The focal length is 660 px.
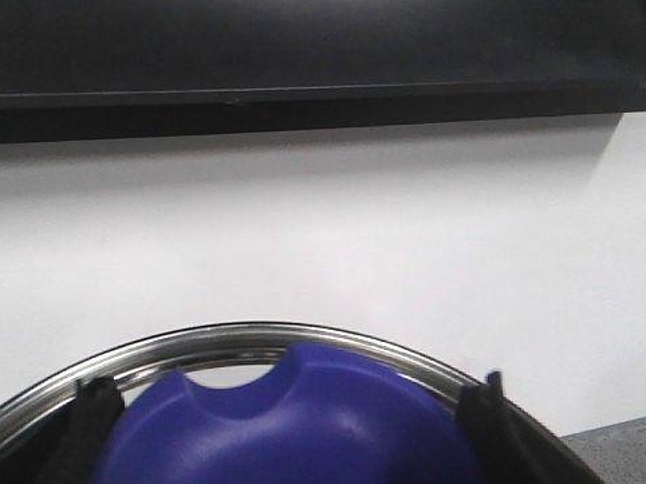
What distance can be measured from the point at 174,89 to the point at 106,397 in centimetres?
23.3

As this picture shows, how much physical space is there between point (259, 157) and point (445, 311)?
0.634 feet

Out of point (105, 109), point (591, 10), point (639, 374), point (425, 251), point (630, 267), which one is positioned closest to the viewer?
point (105, 109)

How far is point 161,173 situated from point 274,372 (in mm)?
297

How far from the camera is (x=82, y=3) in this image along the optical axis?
0.972ft

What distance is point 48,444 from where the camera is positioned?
83 millimetres

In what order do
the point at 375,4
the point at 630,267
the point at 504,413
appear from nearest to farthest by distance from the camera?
1. the point at 504,413
2. the point at 375,4
3. the point at 630,267

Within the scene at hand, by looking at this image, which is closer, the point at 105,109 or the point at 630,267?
the point at 105,109

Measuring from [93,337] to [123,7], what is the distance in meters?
0.197

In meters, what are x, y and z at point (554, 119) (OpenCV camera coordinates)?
(0.163, -0.086, 0.475)

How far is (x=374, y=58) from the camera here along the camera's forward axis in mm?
350

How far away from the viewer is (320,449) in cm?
9.4

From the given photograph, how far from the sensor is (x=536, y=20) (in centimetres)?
39.4

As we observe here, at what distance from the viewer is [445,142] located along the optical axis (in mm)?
448

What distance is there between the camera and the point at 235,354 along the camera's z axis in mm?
153

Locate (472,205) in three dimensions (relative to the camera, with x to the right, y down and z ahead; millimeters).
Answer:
(106, -26, 472)

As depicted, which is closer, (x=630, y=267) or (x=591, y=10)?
(x=591, y=10)

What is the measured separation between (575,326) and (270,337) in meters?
0.455

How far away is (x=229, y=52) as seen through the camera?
319mm

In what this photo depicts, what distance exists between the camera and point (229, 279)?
42.0cm

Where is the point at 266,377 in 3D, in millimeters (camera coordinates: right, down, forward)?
(-9, 21, 100)

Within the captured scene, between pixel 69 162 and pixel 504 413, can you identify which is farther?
pixel 69 162

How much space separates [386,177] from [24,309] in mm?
238
